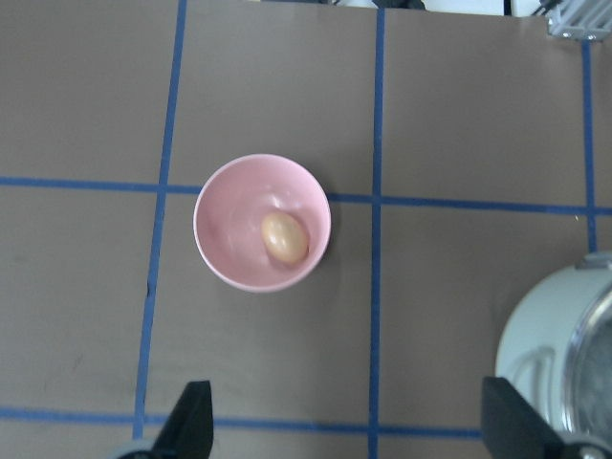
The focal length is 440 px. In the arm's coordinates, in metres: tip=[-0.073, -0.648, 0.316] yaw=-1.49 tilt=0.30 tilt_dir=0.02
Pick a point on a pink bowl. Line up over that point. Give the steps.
Pink bowl: pixel (253, 185)
Spot straight below the gripper: (316, 341)
Offset right in the picture ≈ -0.065 m
Offset up in the picture ≈ 0.164 m
Picture right, in the arm's axes = (cos(yaw), sin(yaw)) = (cos(-1.49), sin(-1.49)) = (0.081, -0.997)
Picture up, in the arm's axes = (-sin(yaw), cos(yaw)) = (0.997, 0.081)
Move = offset right × picture right + offset up × picture up = -0.065 × (0.081, -0.997) + 0.164 × (0.997, 0.081) = (0.158, 0.078) m
Goal = tip + move = (-0.073, -0.648) + (0.158, 0.078) = (0.085, -0.570) m
Distance to move = √(0.158² + 0.078²) = 0.176 m
Lined up to begin with (within 0.02 m)? 0.176 ≥ 0.02, so no
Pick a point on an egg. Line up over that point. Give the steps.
Egg: pixel (283, 234)
Spot straight below the gripper: (316, 341)
Offset right in the picture ≈ -0.033 m
Offset up in the picture ≈ 0.108 m
Picture right, in the arm's axes = (cos(yaw), sin(yaw)) = (cos(-1.49), sin(-1.49)) = (0.081, -0.997)
Picture up, in the arm's axes = (-sin(yaw), cos(yaw)) = (0.997, 0.081)
Move = offset right × picture right + offset up × picture up = -0.033 × (0.081, -0.997) + 0.108 × (0.997, 0.081) = (0.105, 0.042) m
Goal = tip + move = (-0.073, -0.648) + (0.105, 0.042) = (0.032, -0.606) m
Distance to move = √(0.105² + 0.042²) = 0.113 m
Lined up to begin with (within 0.02 m)? 0.113 ≥ 0.02, so no
